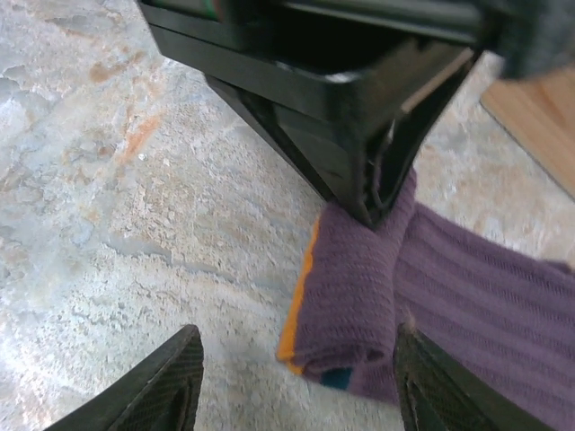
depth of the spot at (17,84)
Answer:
0.16 meters
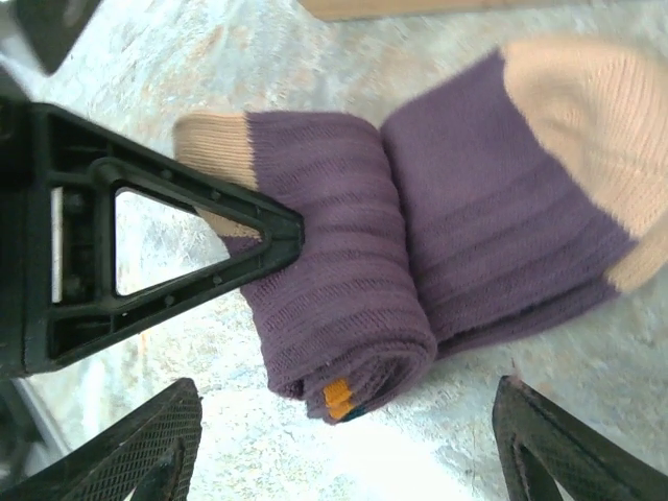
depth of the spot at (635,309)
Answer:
0.11 meters
